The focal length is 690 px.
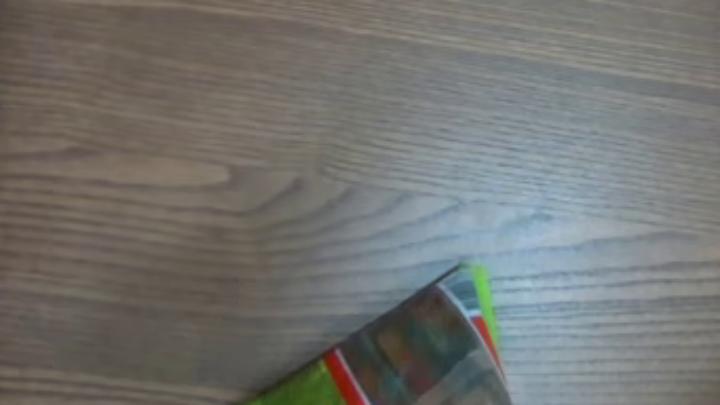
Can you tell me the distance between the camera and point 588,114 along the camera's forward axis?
0.406 metres

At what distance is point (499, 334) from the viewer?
15.27 inches

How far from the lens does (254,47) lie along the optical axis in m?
0.414

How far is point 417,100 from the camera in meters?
0.408

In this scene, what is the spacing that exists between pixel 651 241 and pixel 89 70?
0.338 meters

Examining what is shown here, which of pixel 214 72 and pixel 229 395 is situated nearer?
pixel 229 395

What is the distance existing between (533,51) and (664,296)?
0.168 metres

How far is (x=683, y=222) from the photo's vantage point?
0.396 metres

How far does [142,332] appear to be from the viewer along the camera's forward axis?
1.286ft

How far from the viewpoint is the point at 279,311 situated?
39.2 cm

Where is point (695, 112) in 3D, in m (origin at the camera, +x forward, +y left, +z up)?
(0.406, -0.209, 0.057)

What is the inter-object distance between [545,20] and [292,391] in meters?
0.264

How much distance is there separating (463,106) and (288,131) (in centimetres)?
10.3

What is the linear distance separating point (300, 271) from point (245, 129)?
3.40 inches

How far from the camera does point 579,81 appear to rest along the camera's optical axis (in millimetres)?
409

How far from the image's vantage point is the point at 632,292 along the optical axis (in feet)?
1.282

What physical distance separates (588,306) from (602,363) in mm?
35

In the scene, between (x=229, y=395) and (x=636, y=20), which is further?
(x=636, y=20)

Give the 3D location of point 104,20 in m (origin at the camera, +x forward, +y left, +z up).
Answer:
(0.417, 0.140, 0.101)

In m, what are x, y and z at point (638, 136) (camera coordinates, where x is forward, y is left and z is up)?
(0.404, -0.171, 0.041)
